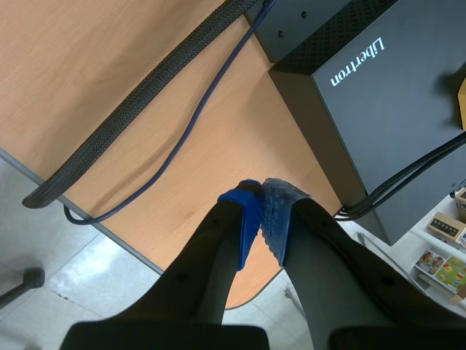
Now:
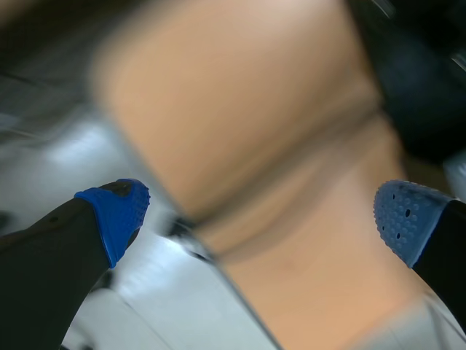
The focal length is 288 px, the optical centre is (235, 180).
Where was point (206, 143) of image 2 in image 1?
[11, 71]
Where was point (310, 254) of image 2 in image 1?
[188, 186]
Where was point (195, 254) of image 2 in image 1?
hidden
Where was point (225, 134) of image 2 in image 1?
[34, 56]
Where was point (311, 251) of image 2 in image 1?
[188, 183]
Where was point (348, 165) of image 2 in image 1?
[203, 78]
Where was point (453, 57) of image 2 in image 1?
out of view
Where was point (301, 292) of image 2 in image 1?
[190, 228]
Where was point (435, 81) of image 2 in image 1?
out of view
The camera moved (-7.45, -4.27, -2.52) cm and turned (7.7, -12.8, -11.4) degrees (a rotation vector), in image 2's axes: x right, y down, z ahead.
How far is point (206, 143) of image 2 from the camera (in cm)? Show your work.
In image 1: (11, 71)
Lens distortion: small
Without the rotation = (11, 71) rotated by (-7.7, 12.8, 11.4) degrees = (124, 94)
Shift in x = 124 - 206 = -82 px
Pixels from centre = 124 - 235 = -111 px
Depth = (focal length * move right - pixels from centre * move ahead) / shift = (288 * (-7.45) - (-111) * (-2.52)) / (-82) = (-2145.6 - 279.72) / (-82) = -2425.32 / (-82) = 29.6 cm
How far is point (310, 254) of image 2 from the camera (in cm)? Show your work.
In image 1: (188, 186)
Lens distortion: small
Without the rotation = (188, 186) rotated by (-7.7, 12.8, 11.4) degrees = (248, 222)
Shift in x = 248 - 310 = -62 px
Pixels from centre = 248 - 235 = 13 px
Depth = (focal length * move right - pixels from centre * move ahead) / shift = (288 * (-7.45) - 13 * (-2.52)) / (-62) = (-2145.6 - (-32.76)) / (-62) = -2112.84 / (-62) = 34.1 cm
